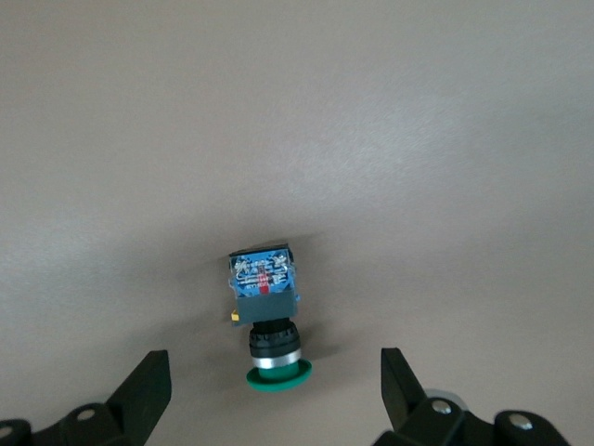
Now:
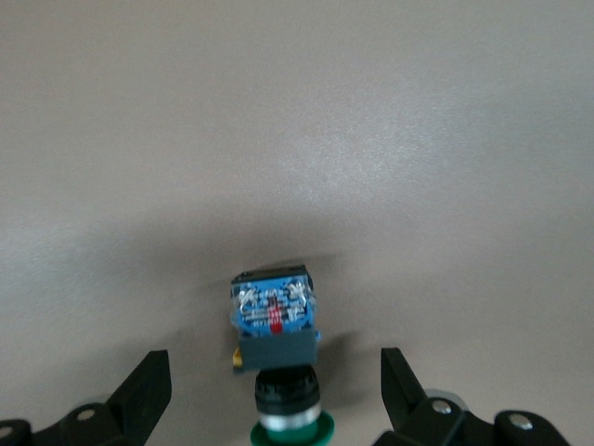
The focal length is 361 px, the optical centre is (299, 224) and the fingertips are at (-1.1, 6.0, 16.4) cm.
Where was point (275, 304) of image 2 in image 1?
[263, 271]
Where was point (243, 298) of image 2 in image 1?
[238, 268]
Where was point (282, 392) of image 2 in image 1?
[270, 340]
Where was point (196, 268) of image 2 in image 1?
[201, 248]
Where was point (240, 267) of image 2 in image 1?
[237, 246]
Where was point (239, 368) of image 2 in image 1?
[237, 322]
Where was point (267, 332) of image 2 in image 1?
[257, 293]
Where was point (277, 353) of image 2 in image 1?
[265, 309]
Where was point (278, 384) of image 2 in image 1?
[267, 333]
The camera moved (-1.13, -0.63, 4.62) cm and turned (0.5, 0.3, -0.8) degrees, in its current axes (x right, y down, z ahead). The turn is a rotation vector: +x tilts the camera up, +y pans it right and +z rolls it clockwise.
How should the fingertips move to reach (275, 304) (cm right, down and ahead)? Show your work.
Match in image 1: (263, 271)
Lens distortion: small
Without the rotation = (263, 271) rotated by (-0.5, -0.3, 0.8) degrees = (260, 274)
Disparity in y = 274 − 304 = -30 px
Pixels from centre = 274 − 224 = 50 px
Depth = (focal length × move down − pixels from centre × move ahead) ÷ disparity = (361 × (-0.63) − 50 × 4.62) ÷ (-30) = (-227.43 − 231) ÷ (-30) = -458.43 ÷ (-30) = 15.3 cm
Right of the camera = (x − centre x) × depth ÷ focal length = (275 − 299) × 15.3 ÷ 361 = -1.0 cm
Down from the camera = (y − centre y) × depth ÷ focal length = (304 − 224) × 15.3 ÷ 361 = 3.4 cm
From the fingertips = (right, down, depth) − fingertips = (-1.0, 3.4, 15.3) − (-1.1, 6.0, 16.4) = (0.1, -2.6, -1.1) cm
Between the fingers? no
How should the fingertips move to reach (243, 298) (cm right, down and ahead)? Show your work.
Match in image 1: (238, 268)
Lens distortion: small
Without the rotation = (238, 268) rotated by (-0.5, -0.3, 0.8) degrees = (235, 270)
Disparity in y = 270 − 298 = -28 px
Pixels from centre = 270 − 224 = 46 px
Depth = (focal length × move down − pixels from centre × move ahead) ÷ disparity = (361 × (-0.63) − 46 × 4.62) ÷ (-28) = (-227.43 − 212.52) ÷ (-28) = -439.95 ÷ (-28) = 15.7 cm
Right of the camera = (x − centre x) × depth ÷ focal length = (243 − 299) × 15.7 ÷ 361 = -2.4 cm
Down from the camera = (y − centre y) × depth ÷ focal length = (298 − 224) × 15.7 ÷ 361 = 3.2 cm
From the fingertips = (right, down, depth) − fingertips = (-2.4, 3.2, 15.7) − (-1.1, 6.0, 16.4) = (-1.3, -2.8, -0.7) cm
Between the fingers? no
